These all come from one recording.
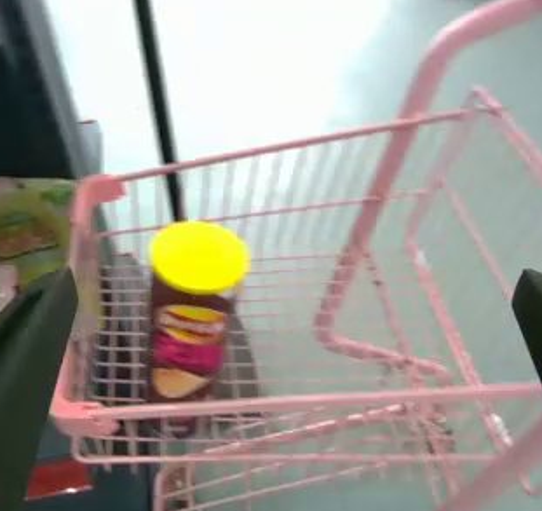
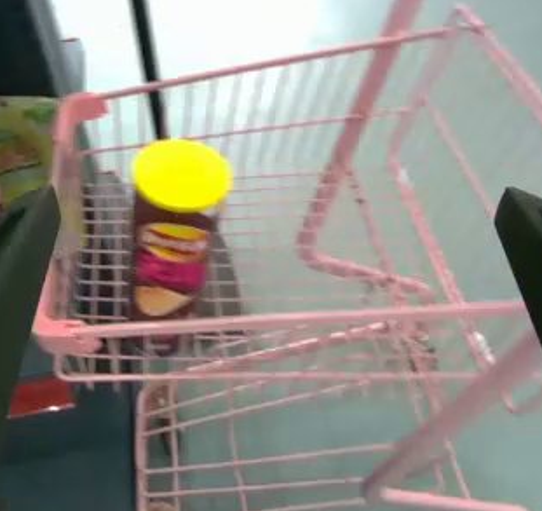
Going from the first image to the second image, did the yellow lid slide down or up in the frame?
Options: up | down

up

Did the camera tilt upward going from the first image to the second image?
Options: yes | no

no

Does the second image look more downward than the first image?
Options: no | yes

yes

